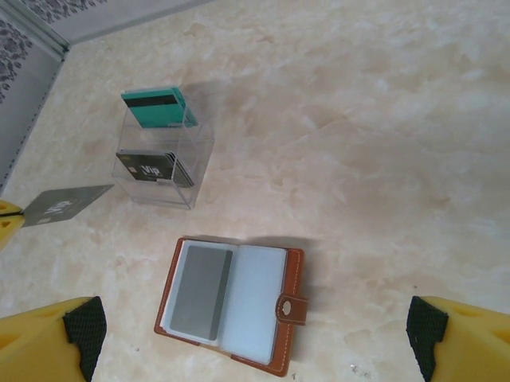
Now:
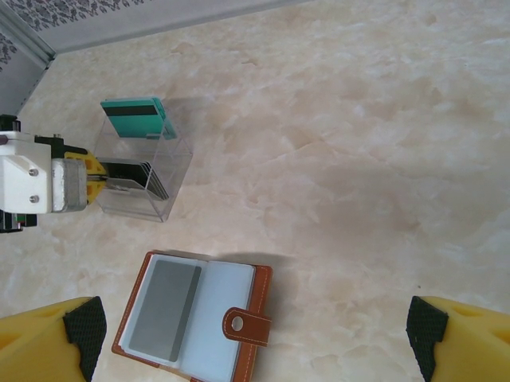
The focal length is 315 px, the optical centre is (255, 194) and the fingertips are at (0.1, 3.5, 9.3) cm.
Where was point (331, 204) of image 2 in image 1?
[357, 183]
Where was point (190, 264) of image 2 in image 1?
[221, 248]
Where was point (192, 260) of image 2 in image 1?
[223, 245]
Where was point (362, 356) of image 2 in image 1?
[394, 331]
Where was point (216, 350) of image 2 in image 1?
[255, 329]
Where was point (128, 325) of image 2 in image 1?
[167, 308]
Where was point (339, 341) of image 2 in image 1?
[371, 317]
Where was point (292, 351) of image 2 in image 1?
[325, 328]
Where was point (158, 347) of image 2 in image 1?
[197, 327]
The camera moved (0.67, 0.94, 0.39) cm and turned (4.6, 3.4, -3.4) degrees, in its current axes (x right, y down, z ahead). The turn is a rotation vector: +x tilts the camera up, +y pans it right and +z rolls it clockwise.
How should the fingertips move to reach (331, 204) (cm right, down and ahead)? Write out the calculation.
Match in image 1: (357, 183)
Lens distortion: small, but the parallax is too slight for a reliable depth
Estimated depth ~ 30.1 cm
Right of the camera = (x - centre x) * depth / focal length = (331 - 255) * 30.1 / 315 = 7.3 cm
Down from the camera = (y - centre y) * depth / focal length = (204 - 194) * 30.1 / 315 = 1.0 cm
From the fingertips = (right, down, depth) - fingertips = (7.3, 1.0, 30.1) - (0.1, 3.5, 9.3) = (7.2, -2.5, 20.8) cm
Would the fingertips close on that exact spot? no
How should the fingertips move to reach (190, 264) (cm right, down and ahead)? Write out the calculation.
Match in image 1: (221, 248)
Lens distortion: small
With the camera's turn undone = (221, 248) rotated by (-4.6, -3.4, 3.4) degrees = (197, 272)
Shift in y = 272 - 264 = 8 px, too small to triangulate
Estimated depth ~ 30.9 cm
Right of the camera = (x - centre x) * depth / focal length = (190 - 255) * 30.9 / 315 = -6.4 cm
Down from the camera = (y - centre y) * depth / focal length = (264 - 194) * 30.9 / 315 = 6.9 cm
From the fingertips = (right, down, depth) - fingertips = (-6.4, 6.9, 30.9) - (0.1, 3.5, 9.3) = (-6.5, 3.4, 21.6) cm
Would the fingertips close on that exact spot? no
